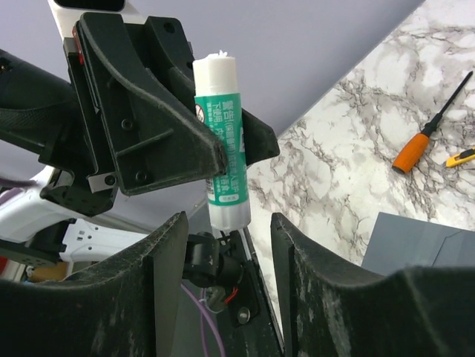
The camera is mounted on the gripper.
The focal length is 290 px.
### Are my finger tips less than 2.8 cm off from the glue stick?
no

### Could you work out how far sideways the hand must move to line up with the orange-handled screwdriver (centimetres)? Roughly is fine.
right: 26 cm

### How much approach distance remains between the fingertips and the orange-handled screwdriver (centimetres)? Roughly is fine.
22 cm

